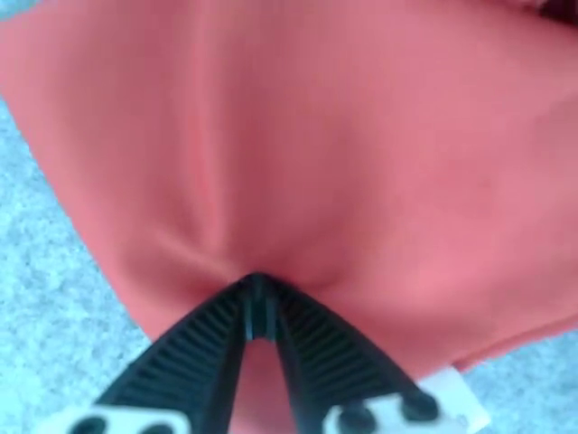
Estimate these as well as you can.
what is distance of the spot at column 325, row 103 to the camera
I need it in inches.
approx. 4.6 inches
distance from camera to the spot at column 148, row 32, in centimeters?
approx. 11.3 centimeters
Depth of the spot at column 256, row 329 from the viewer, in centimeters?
approx. 11.8 centimeters
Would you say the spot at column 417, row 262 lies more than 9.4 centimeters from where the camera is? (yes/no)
yes
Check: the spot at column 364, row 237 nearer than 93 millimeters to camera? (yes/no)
no
